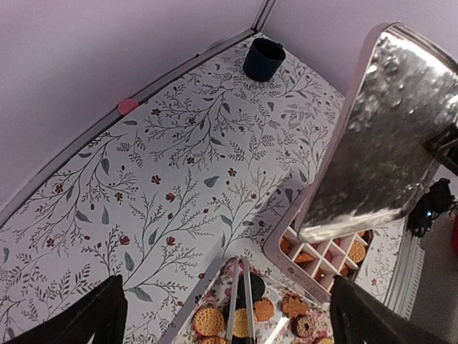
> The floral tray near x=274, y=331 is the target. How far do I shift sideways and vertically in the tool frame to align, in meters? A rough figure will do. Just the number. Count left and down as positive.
[-0.08, 0.31]
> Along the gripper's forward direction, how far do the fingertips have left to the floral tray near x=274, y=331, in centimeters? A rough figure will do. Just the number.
13
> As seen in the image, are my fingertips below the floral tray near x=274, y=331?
no
